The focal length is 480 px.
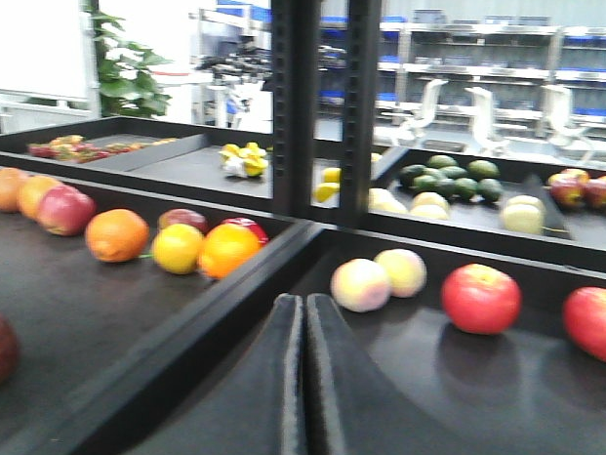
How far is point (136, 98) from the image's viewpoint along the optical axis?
2.681 meters

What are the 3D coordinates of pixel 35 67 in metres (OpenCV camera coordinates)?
(-1.063, -0.636, 1.919)

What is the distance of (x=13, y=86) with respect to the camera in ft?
6.591

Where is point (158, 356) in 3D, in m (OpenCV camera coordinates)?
(-0.141, 0.126, 0.480)

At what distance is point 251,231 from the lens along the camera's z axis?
2.777 feet

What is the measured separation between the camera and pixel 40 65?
1.903 metres

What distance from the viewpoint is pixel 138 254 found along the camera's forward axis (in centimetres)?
84.3

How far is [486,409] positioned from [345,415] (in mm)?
534

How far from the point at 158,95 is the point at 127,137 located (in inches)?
40.71

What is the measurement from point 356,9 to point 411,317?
0.476 m

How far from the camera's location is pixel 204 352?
524 mm

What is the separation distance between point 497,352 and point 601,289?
0.165 metres

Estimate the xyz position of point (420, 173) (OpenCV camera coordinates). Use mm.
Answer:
(316, -147, 1307)

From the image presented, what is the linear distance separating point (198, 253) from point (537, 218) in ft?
2.152

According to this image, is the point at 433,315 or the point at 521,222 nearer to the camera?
the point at 433,315

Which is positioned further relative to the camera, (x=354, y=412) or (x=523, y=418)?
(x=523, y=418)

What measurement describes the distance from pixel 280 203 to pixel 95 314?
37.3cm

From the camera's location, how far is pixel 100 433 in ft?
1.294

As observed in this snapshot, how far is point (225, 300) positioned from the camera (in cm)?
59.2

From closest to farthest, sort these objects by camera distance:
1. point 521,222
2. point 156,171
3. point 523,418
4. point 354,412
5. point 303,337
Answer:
point 354,412 → point 303,337 → point 523,418 → point 521,222 → point 156,171

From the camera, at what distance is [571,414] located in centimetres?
53.4

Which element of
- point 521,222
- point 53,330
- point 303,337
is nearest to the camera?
point 303,337
